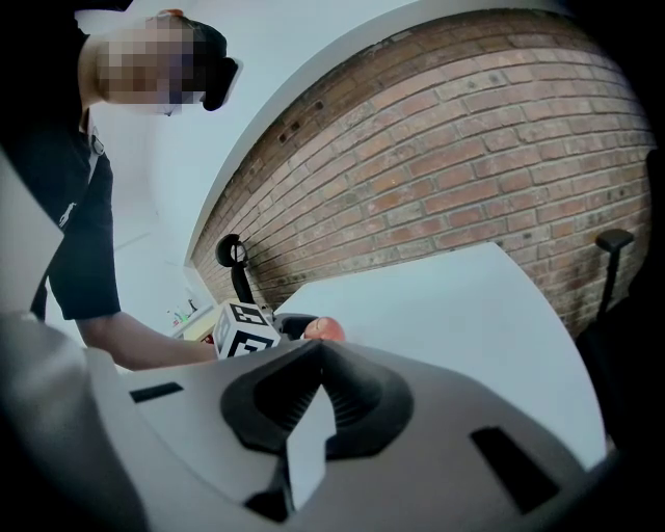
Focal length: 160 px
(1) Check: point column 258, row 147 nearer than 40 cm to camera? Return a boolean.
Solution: false
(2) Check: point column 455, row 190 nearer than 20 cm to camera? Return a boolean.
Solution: false
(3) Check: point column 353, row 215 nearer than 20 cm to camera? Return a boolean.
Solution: false
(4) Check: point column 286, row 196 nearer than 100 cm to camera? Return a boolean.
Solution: true
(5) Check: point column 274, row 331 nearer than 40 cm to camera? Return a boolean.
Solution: true
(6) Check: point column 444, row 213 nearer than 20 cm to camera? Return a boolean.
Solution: false
